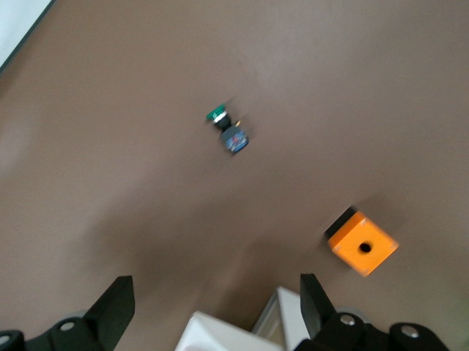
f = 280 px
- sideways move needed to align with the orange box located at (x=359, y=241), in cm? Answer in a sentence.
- To line the gripper up with the orange box located at (x=359, y=241), it needs to move 21.4 centimetres to the right.
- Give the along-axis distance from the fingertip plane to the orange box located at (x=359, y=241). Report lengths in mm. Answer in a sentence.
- Moving straight along its axis, the tool tip reaches the level of the orange box located at (x=359, y=241) after 286 millimetres.
